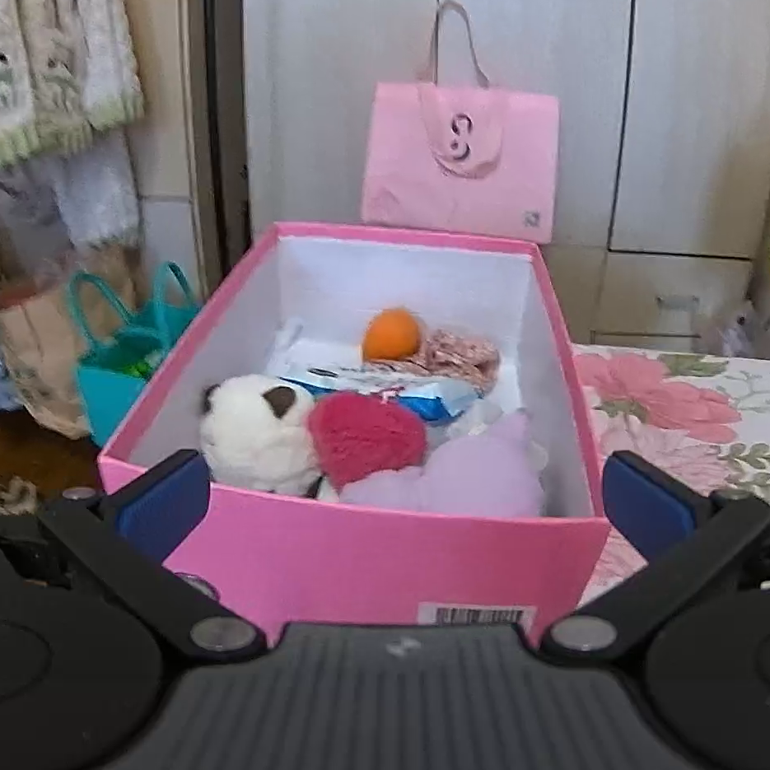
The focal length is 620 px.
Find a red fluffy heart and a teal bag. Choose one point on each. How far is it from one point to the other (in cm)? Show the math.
Red fluffy heart: pixel (366, 433), depth ≈ 31.8 cm
Teal bag: pixel (129, 347), depth ≈ 110.4 cm
Offset in the image plane ≈ 50.3 cm
Depth offset = 110.4 - 31.8 = 78.6 cm
Distance = sqrt(offset in the image plane^2 + depth offset^2) = sqrt(50.3^2 + 78.6^2) = 93.3 cm
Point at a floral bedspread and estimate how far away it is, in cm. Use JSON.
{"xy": [763, 413], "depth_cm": 44.4}
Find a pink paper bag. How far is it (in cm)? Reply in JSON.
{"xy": [461, 166], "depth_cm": 98.1}
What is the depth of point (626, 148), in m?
1.064
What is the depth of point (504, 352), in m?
0.491
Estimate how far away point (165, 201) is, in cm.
128.7
